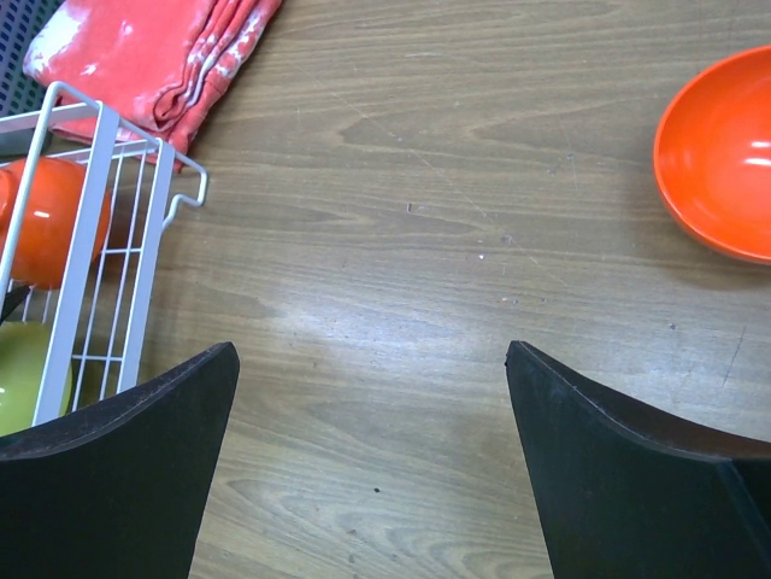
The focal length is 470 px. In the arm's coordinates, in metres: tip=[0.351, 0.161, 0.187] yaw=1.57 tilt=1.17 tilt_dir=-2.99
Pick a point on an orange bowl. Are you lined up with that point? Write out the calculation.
Orange bowl: pixel (713, 135)
Where the gripper would land if it went straight down: (469, 388)
Gap right in the image: about 0.151 m
Gap up in the image: about 0.129 m
Image right, in the arm's axes = (cos(yaw), sin(yaw)) = (cos(1.57), sin(1.57)) = (0.001, 1.000)
Image up, in the arm's axes = (-sin(yaw), cos(yaw)) = (-1.000, 0.001)
Move = gap right * image right + gap up * image up = 0.151 * (0.001, 1.000) + 0.129 * (-1.000, 0.001) = (-0.129, 0.151) m
New position = tip + move = (0.351, 0.161) + (-0.129, 0.151) = (0.222, 0.312) m
Length of the move = sqrt((-0.129)^2 + 0.151^2) = 0.199 m
Lined up (within 0.02 m)? 0.199 >= 0.02, so no
